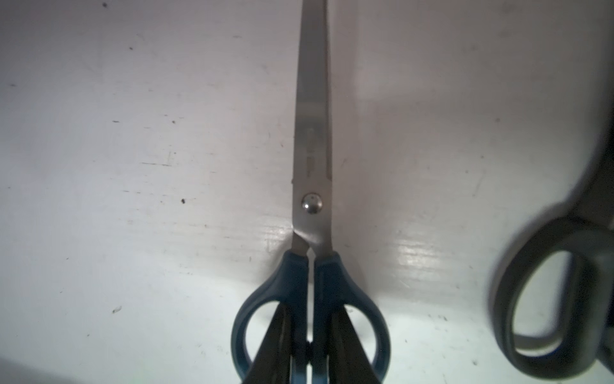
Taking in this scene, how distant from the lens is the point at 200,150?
98mm

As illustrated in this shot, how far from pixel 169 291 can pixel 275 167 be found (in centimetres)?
9.2

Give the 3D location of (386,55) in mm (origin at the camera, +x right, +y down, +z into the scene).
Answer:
(30, -46, 79)

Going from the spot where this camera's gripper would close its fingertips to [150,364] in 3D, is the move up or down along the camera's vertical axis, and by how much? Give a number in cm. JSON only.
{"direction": "down", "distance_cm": 5.2}

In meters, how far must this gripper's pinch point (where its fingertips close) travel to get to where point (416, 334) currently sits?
0.055

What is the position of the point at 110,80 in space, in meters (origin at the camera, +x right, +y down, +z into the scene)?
(-0.088, -0.047, 0.097)

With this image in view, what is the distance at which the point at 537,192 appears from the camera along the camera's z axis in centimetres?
8.1

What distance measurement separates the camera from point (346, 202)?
0.094 meters

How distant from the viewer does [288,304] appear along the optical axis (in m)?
0.085

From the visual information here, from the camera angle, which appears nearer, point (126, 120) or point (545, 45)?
point (545, 45)

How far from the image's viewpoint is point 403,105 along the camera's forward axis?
0.082m

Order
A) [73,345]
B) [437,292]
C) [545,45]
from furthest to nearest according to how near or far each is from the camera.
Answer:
[73,345] → [437,292] → [545,45]

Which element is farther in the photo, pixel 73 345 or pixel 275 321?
pixel 73 345

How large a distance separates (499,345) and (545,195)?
0.065 meters

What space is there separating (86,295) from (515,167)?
228 millimetres

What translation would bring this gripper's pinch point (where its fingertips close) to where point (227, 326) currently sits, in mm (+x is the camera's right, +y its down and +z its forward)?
(-44, 20, 25)

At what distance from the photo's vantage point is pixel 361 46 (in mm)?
80

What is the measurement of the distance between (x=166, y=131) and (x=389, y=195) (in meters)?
0.103

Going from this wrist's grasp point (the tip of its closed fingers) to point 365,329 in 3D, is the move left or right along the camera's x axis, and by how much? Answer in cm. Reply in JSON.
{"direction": "right", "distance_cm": 2.9}

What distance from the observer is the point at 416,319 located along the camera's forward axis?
4.00 inches

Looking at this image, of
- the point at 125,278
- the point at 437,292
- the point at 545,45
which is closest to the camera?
the point at 545,45

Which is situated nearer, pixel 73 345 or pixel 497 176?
pixel 497 176

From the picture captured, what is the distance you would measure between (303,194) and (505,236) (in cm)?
8.3

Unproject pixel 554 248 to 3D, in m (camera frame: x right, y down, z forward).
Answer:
(0.096, 0.021, 0.083)

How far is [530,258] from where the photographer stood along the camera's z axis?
86 millimetres

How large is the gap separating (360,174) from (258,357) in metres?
0.070

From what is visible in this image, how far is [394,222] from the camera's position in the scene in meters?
0.093
